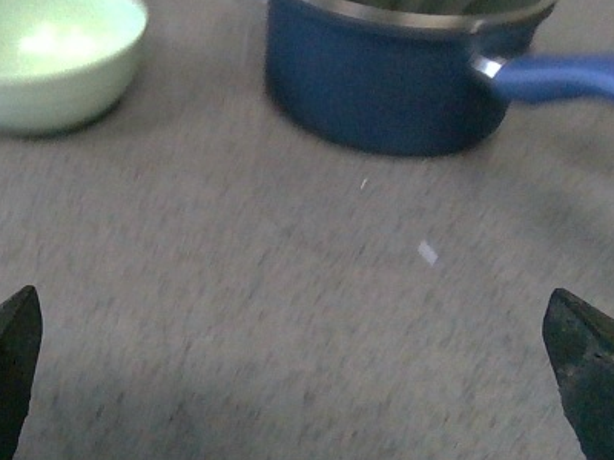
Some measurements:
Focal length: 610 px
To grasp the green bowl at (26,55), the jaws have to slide left.
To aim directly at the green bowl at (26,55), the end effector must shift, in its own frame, down.
